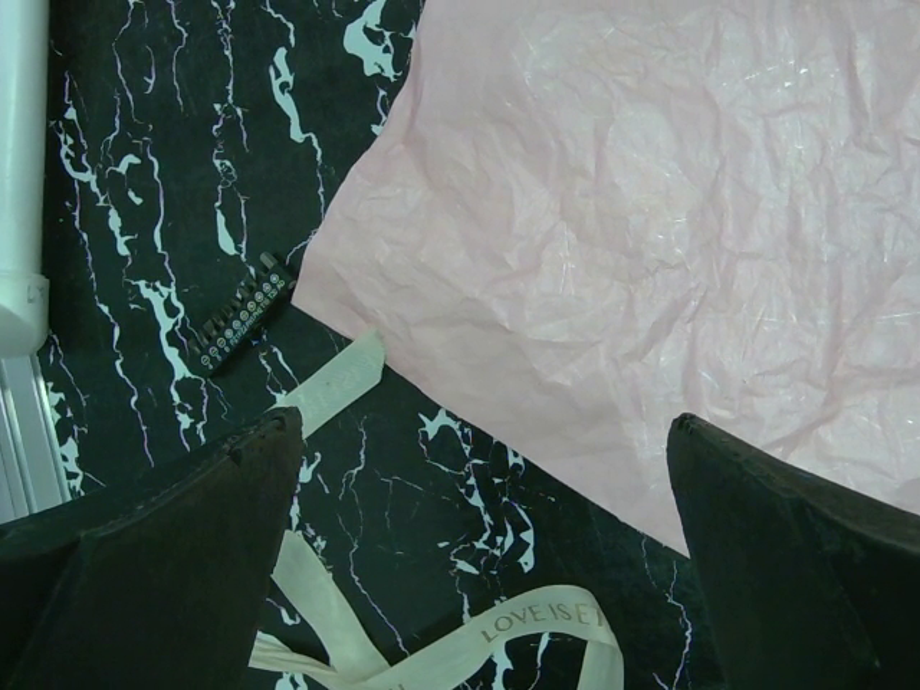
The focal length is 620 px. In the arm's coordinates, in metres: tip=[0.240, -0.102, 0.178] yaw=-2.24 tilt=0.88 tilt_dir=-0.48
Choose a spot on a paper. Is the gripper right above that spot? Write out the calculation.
Paper: pixel (661, 223)
Going straight down, the gripper lands at: (559, 381)
Offset right in the image: about 0.048 m
Offset up in the image: about 0.075 m
Image right, in the arm's axes = (cos(yaw), sin(yaw)) = (cos(-2.24), sin(-2.24)) = (-0.620, -0.784)
Image up, in the arm's axes = (-sin(yaw), cos(yaw)) = (0.784, -0.620)
Move = offset right * image right + offset up * image up = 0.048 * (-0.620, -0.784) + 0.075 * (0.784, -0.620) = (0.029, -0.084) m
Target = tip + move = (0.240, -0.102) + (0.029, -0.084) = (0.269, -0.186) m
Distance to move = sqrt(0.029^2 + (-0.084)^2) = 0.089 m
Lined up (within 0.02 m)? 0.089 >= 0.02, so no
